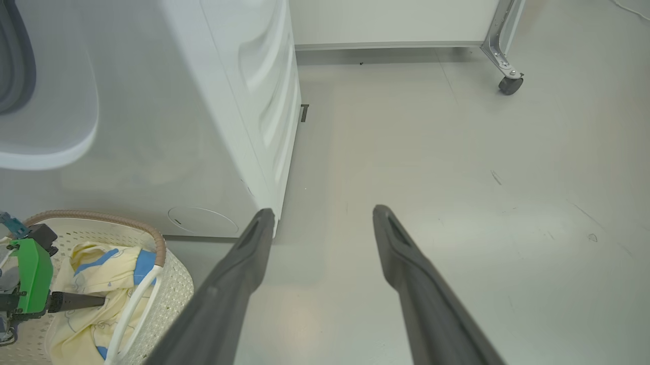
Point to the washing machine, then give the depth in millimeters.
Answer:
(239, 102), 280 millimeters

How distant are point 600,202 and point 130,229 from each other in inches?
33.21

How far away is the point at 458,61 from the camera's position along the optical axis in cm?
83.4

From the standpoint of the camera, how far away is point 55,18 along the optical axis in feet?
0.577

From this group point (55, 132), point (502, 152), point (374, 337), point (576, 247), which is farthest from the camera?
point (502, 152)

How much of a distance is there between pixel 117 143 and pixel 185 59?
0.478ft

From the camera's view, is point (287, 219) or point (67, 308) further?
point (287, 219)

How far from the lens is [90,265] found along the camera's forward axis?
1.109ft

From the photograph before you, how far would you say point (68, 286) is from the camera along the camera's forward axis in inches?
12.96

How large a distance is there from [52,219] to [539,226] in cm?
82.4

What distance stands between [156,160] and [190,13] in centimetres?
16.6

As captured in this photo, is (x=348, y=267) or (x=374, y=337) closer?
(x=374, y=337)

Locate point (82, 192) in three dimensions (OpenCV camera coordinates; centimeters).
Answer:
(-34.2, 1.5, 35.1)

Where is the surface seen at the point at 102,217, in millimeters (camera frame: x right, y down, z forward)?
(-324, 52, 365)

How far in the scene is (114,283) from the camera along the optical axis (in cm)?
34.7

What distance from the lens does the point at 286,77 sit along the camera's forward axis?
51.8 cm

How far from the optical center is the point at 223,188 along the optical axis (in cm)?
32.0

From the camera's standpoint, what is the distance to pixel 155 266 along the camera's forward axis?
308 mm
